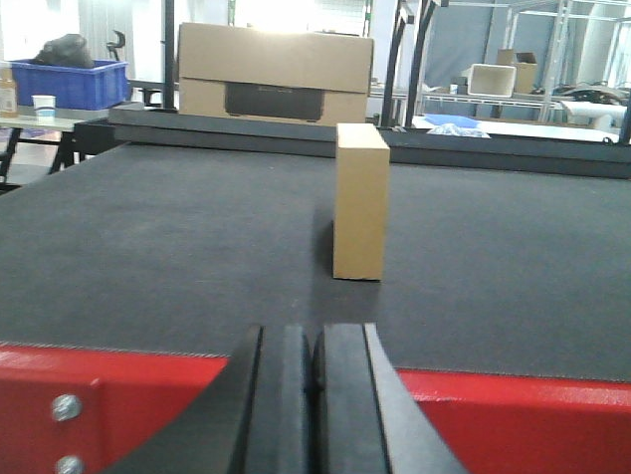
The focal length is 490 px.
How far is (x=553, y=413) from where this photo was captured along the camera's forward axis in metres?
0.35

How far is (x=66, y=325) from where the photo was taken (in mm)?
410

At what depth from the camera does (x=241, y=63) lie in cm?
131.0

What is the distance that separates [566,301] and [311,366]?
496 millimetres

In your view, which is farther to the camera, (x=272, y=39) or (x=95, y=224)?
(x=272, y=39)

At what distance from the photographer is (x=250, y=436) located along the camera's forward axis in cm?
8.1

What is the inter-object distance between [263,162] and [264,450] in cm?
95.1

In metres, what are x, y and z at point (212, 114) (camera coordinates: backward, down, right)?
(-1.360, -0.343, -0.287)

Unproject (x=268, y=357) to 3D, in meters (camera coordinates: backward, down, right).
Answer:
(-0.100, 0.024, -0.009)

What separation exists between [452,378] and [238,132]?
79.6 centimetres

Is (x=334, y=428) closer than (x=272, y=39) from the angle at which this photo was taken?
Yes

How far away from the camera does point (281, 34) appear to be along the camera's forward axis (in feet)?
4.26

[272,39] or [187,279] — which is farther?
[272,39]

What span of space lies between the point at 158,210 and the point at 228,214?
10.1 centimetres

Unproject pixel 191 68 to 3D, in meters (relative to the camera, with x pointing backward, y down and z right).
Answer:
(-1.309, -0.455, -0.333)

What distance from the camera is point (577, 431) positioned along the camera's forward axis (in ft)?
1.17

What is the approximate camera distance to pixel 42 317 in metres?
0.42

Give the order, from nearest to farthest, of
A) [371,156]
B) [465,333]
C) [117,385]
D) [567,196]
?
1. [117,385]
2. [465,333]
3. [371,156]
4. [567,196]

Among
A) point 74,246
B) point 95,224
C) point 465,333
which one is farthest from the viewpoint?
point 95,224

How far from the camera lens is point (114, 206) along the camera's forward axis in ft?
2.27

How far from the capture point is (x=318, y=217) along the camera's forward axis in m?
0.70

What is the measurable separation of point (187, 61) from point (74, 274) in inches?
38.10

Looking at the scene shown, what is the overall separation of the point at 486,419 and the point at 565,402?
2.21 inches
